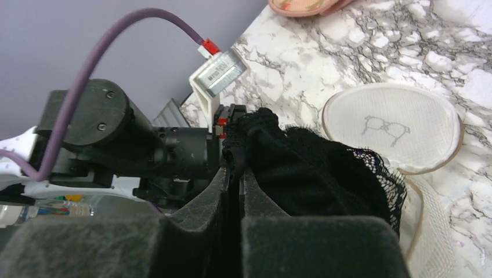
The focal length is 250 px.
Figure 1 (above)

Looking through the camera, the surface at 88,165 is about 0.253 meters away.
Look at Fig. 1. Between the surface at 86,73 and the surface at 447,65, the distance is 0.424 meters.
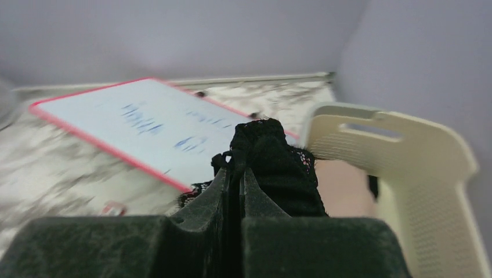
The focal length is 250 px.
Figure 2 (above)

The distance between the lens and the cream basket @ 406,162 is 0.480 meters.
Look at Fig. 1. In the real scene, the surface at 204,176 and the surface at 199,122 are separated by 0.345 meters, point to point.
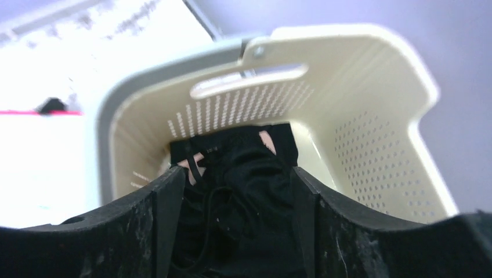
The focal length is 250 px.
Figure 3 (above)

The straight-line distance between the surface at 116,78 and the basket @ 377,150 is 0.264 meters.
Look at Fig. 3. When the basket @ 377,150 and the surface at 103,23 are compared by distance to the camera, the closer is the basket @ 377,150.
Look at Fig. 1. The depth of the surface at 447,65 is 0.341 meters.
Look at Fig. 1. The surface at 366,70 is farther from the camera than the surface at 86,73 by 0.238 meters.
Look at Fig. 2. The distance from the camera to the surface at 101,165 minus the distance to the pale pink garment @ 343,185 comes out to 0.073 meters.
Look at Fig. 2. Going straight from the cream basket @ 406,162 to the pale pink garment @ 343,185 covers 0.139 meters.
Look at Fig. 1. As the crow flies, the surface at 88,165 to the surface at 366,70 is 0.406 meters.
